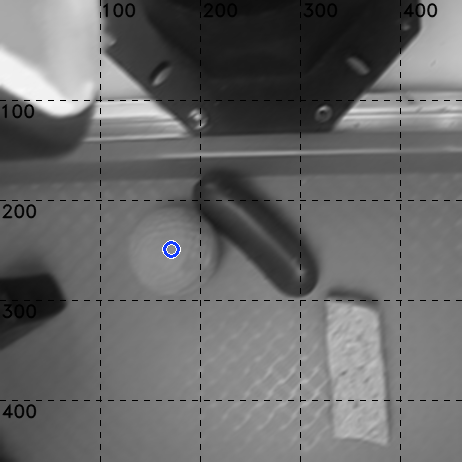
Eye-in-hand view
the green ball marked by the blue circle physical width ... 40 millimetres
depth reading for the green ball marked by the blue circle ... 258 millimetres
